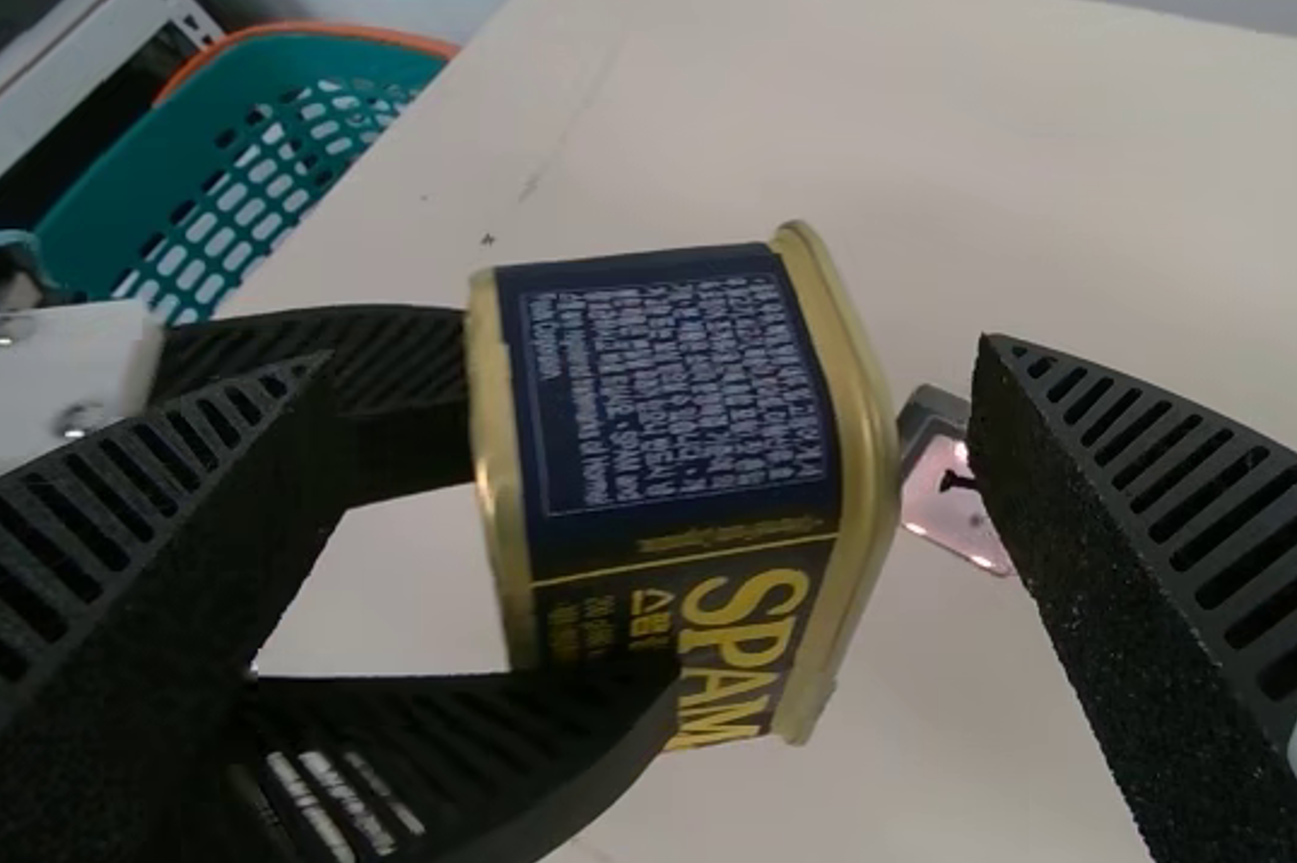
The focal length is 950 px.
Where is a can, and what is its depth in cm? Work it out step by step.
Location: (685, 437)
Edge pixels: (486, 530), (898, 466)
Apparent span = √((898 - 486)² + (530 - 466)²) = 417 px
True span ≈ 5.2 cm
Depth = focal length × true span / apparent span = 950 × 5.2 / 417 = 11.8 cm
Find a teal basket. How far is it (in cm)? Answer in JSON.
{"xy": [203, 186], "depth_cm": 70.9}
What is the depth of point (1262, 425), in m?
0.305
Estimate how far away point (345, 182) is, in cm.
53.7
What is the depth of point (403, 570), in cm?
39.1
